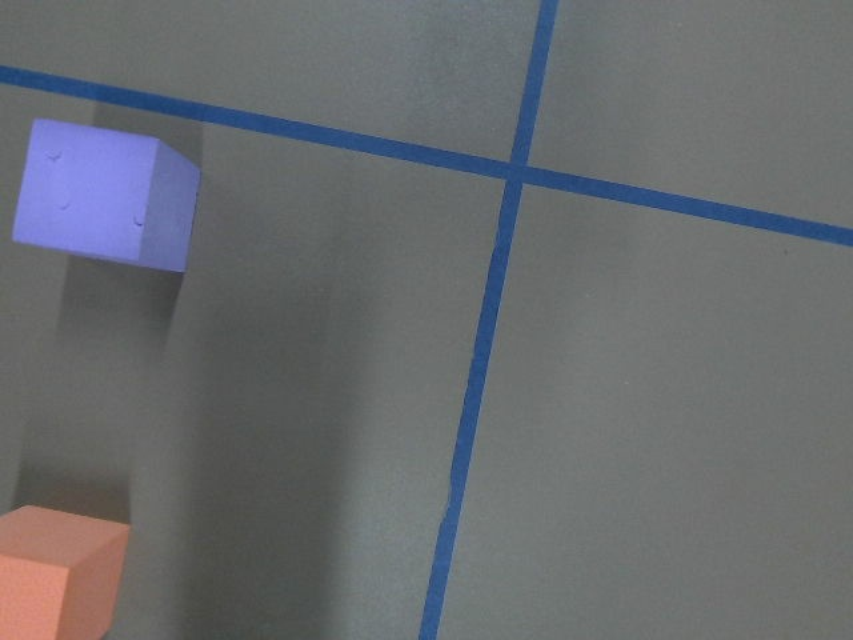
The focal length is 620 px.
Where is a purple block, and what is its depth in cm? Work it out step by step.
Position in the image: (108, 194)
Opposite edges: (97, 256), (119, 132)
Size in pixels = √((119 - 97)² + (256 - 132)²) = 126 px
Physical size ≈ 6.1 cm
Depth = focal length · physical size / size in pixels = 620 · 6.1 / 126 = 30.0 cm
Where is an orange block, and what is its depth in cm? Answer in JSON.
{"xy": [60, 559], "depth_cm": 29.8}
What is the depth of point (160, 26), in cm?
35.7
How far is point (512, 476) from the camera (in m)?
0.36
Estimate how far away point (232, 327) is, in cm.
35.6
